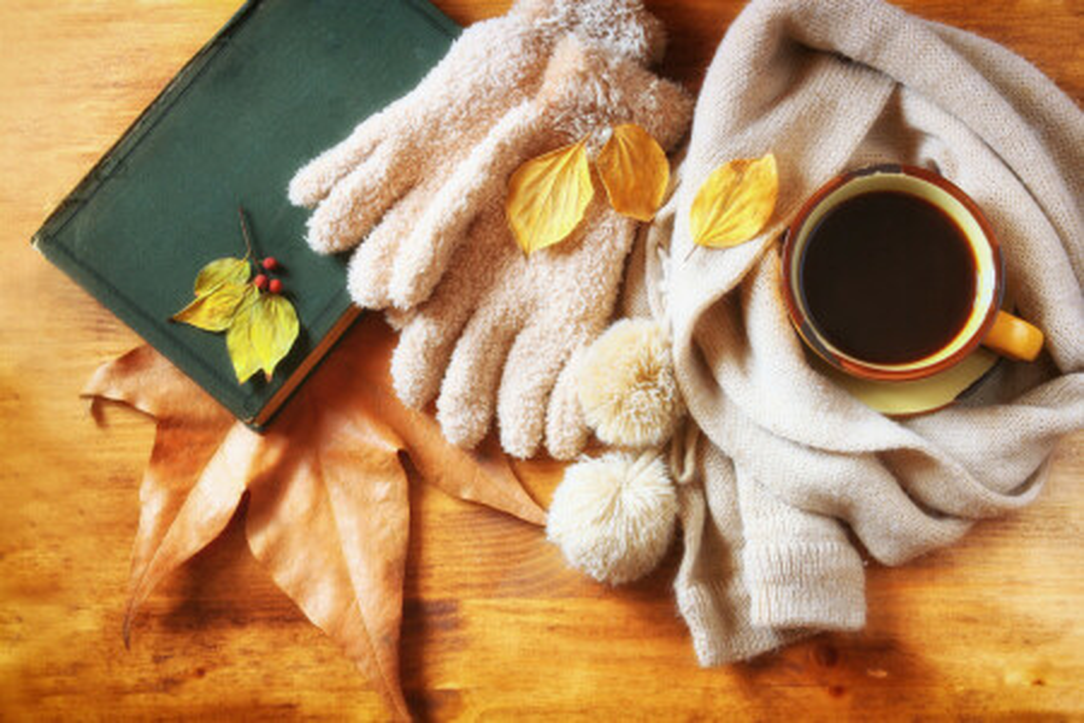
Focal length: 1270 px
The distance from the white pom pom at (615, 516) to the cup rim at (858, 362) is 117 mm.
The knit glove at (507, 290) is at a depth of 555 mm.
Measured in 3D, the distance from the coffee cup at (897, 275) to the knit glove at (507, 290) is 164 mm.
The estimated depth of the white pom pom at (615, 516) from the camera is 526 mm.
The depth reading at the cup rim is 499 mm.
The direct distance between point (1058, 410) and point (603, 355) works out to 186 mm.
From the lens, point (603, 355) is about 528 mm away.
